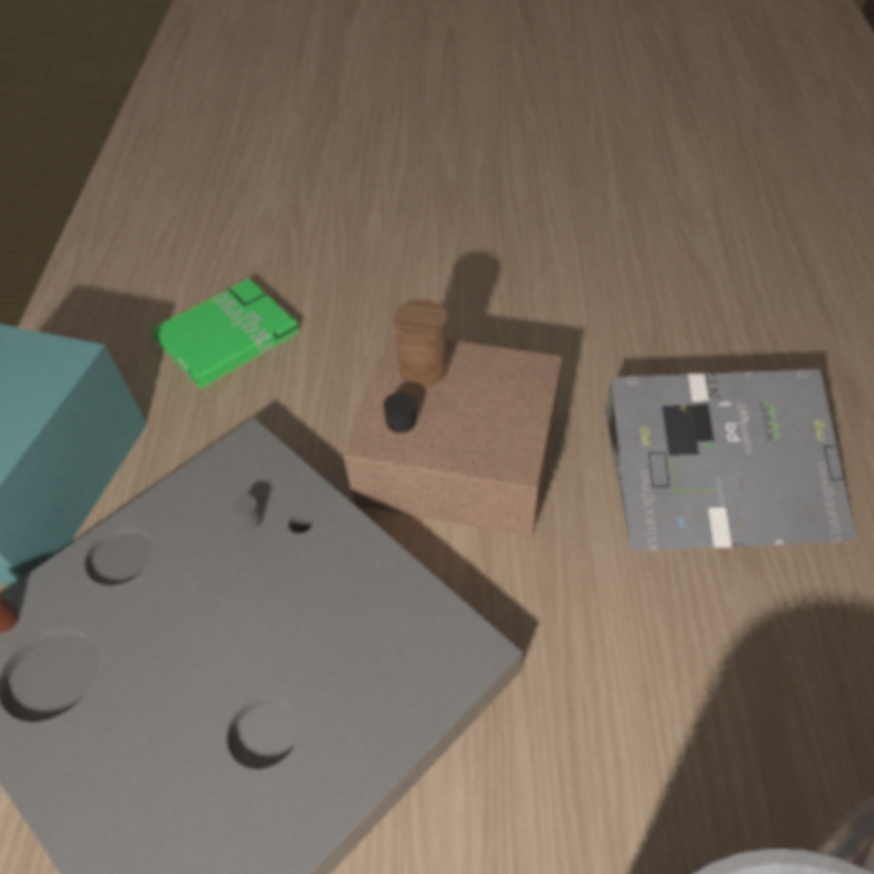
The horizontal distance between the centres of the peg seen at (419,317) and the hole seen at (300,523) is 8.7 centimetres.
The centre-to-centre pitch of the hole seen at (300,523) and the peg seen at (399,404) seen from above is 5.8 centimetres.
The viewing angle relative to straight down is 38 degrees.
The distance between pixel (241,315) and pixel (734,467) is 25.9 centimetres.
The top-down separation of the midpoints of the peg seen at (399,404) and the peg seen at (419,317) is 3.2 centimetres.
